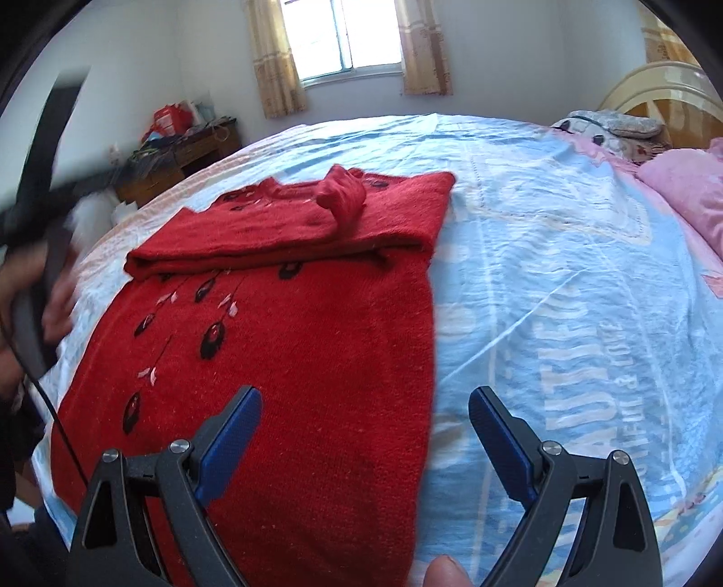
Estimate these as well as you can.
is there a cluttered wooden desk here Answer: yep
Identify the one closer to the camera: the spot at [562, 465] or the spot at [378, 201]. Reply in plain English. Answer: The spot at [562, 465] is nearer.
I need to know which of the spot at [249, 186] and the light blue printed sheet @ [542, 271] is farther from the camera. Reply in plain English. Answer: It's the spot at [249, 186].
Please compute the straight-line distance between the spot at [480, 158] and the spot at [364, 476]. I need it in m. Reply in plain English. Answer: Best guess: 0.479 metres.
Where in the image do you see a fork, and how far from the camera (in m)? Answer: I can't answer that: there isn't a fork in the photo.
